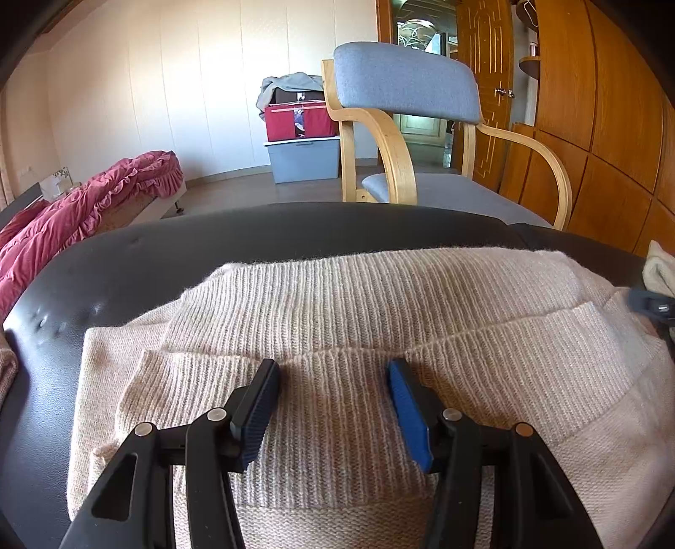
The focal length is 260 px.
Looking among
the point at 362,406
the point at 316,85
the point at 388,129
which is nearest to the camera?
the point at 362,406

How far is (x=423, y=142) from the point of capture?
260.1 centimetres

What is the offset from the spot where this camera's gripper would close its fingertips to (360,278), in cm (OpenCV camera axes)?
(1.6, -4.4, 1.6)

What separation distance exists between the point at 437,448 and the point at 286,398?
2.62 inches

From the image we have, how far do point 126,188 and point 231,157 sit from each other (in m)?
1.286

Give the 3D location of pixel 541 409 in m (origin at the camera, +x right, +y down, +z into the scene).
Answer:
(0.098, 0.054, 0.084)

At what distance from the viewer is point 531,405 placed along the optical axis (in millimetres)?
86

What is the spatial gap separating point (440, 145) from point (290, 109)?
2.020 m

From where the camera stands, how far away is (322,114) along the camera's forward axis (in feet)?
4.785

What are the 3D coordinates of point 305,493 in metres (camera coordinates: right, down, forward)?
(-0.010, 0.074, 0.075)

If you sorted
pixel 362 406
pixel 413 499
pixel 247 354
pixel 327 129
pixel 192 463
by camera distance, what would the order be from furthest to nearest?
1. pixel 327 129
2. pixel 247 354
3. pixel 362 406
4. pixel 413 499
5. pixel 192 463

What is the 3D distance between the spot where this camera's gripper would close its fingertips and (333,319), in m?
0.022

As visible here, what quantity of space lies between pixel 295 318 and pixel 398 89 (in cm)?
69.7

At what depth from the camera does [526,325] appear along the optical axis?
4.49 inches

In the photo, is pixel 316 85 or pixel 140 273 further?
pixel 316 85

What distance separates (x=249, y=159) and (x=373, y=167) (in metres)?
1.099

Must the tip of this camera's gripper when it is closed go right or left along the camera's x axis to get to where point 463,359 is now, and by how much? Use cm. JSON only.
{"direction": "right", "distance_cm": 6.2}

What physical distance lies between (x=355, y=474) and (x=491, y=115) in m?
2.242

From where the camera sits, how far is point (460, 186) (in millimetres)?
588

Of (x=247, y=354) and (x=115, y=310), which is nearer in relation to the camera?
(x=247, y=354)

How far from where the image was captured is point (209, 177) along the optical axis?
203.7 cm

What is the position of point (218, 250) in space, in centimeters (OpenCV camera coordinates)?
(-11.6, -4.4, 24.3)

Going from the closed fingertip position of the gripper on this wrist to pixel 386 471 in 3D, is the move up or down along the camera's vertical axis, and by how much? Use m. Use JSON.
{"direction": "down", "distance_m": 0.032}

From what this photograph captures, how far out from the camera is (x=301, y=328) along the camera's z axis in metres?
0.130

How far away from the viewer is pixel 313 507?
2.80 inches

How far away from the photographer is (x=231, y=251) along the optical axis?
0.238m
